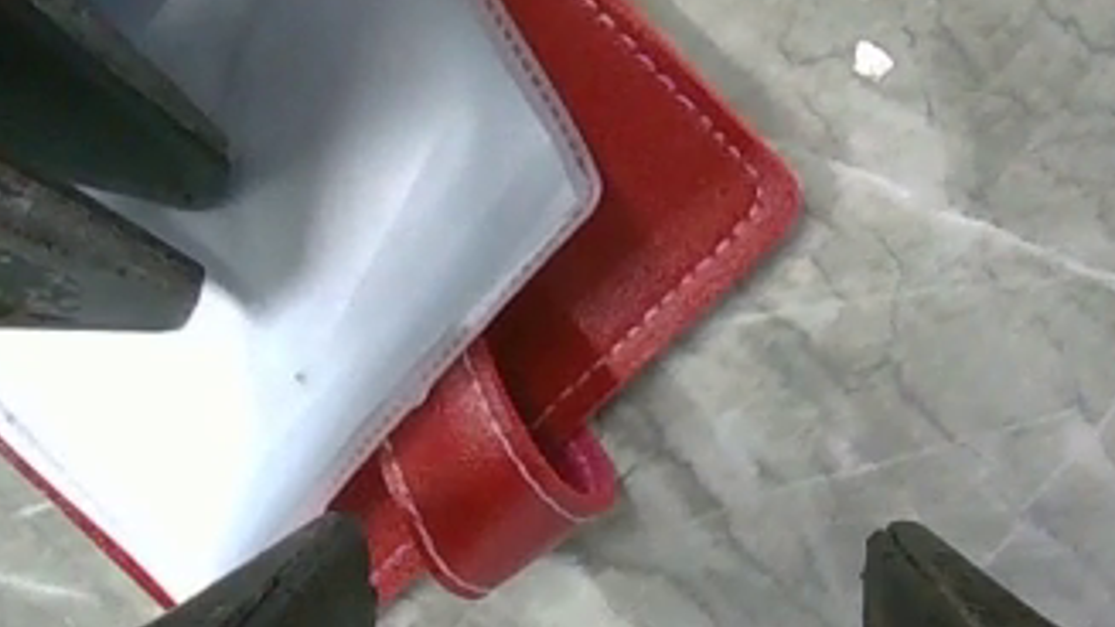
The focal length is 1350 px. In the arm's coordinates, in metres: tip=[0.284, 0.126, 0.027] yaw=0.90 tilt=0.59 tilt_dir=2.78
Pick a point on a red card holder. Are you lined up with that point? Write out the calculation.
Red card holder: at (492, 471)
Where the gripper would land: (673, 465)
Gap right in the image ≈ -0.017 m
Gap up in the image ≈ 0.006 m
Image right, in the arm's axes = (cos(yaw), sin(yaw)) = (cos(0.90), sin(0.90)) = (0.622, 0.783)
Image up, in the arm's axes = (-sin(yaw), cos(yaw)) = (-0.783, 0.622)
Move = gap right × image right + gap up × image up = -0.017 × (0.622, 0.783) + 0.006 × (-0.783, 0.622) = (-0.015, -0.010) m
Goal = tip + move = (0.284, 0.126) + (-0.015, -0.010) = (0.269, 0.116) m
Length of the move = √((-0.015)² + (-0.010)²) = 0.018 m
Lined up (within 0.02 m)? 0.018 < 0.02, so yes
